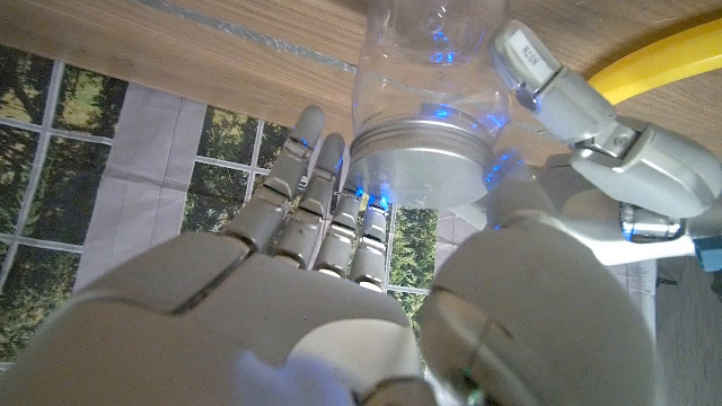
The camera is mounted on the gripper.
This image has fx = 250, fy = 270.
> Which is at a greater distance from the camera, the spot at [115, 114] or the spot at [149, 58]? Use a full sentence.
Of the spot at [115, 114] and the spot at [149, 58], the one sitting further away is the spot at [115, 114].
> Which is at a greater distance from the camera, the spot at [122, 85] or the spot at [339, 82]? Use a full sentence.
Of the spot at [122, 85] and the spot at [339, 82], the one sitting further away is the spot at [122, 85].
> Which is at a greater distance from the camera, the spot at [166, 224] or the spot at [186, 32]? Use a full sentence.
Of the spot at [166, 224] and the spot at [186, 32], the one sitting further away is the spot at [166, 224].
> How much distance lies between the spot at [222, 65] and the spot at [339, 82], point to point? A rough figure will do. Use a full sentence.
The estimated distance from the spot at [339, 82] to the spot at [222, 65] is 7 inches.
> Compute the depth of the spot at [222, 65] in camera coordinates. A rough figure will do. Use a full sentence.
The spot at [222, 65] appears at a camera distance of 14 inches.
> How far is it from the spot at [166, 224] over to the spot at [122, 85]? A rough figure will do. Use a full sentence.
The distance from the spot at [166, 224] to the spot at [122, 85] is 11 inches.
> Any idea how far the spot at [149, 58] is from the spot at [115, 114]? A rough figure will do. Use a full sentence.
In the real scene, the spot at [149, 58] and the spot at [115, 114] are separated by 8 inches, point to point.
